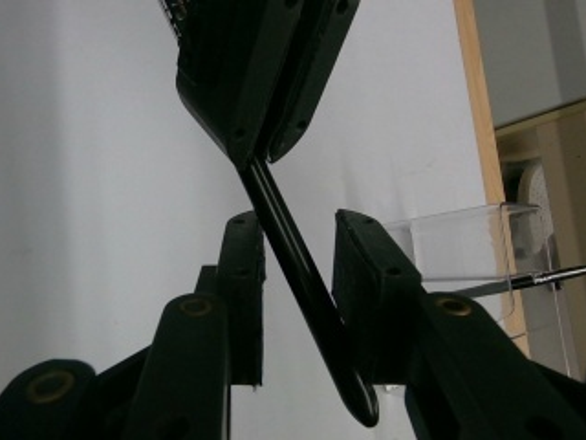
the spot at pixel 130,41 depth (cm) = 22
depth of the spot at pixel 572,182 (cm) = 129
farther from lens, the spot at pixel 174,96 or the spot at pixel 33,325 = spot at pixel 174,96
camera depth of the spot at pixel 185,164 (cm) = 23
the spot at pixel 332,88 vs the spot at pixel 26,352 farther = spot at pixel 332,88
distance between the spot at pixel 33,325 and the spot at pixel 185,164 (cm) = 11
